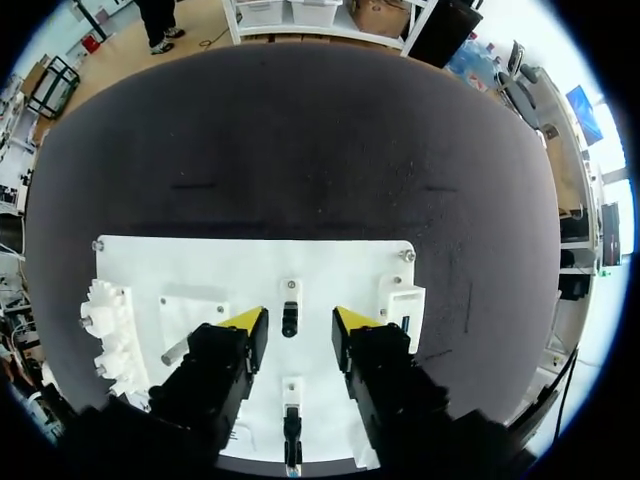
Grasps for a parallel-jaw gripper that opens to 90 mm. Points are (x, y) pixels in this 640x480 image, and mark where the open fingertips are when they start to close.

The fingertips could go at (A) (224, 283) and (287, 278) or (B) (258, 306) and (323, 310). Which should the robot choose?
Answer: B

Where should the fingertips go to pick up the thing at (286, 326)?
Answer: [[267, 309], [314, 311]]

